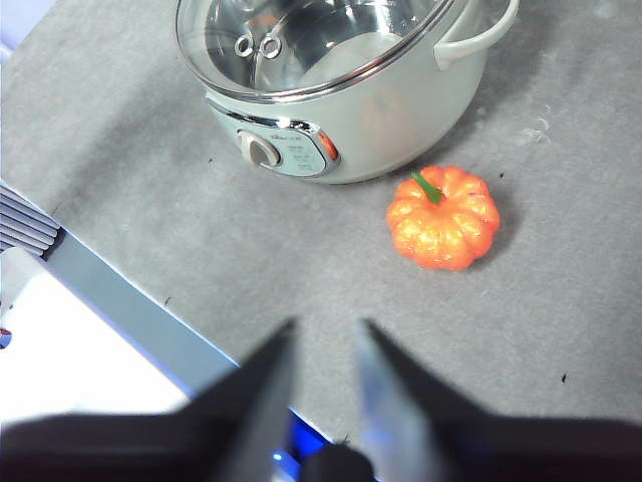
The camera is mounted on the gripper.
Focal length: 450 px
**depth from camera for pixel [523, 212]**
36.5 cm

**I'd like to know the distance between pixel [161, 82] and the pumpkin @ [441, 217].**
42.3 cm

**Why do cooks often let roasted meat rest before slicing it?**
Resting helps the meat hold on to its juices when it is cut.

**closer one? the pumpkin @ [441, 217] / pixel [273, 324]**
The pumpkin @ [441, 217]

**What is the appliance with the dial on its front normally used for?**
Cooking food

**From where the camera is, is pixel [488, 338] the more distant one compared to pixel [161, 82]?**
Nope

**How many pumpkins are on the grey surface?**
One

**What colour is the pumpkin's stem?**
Green

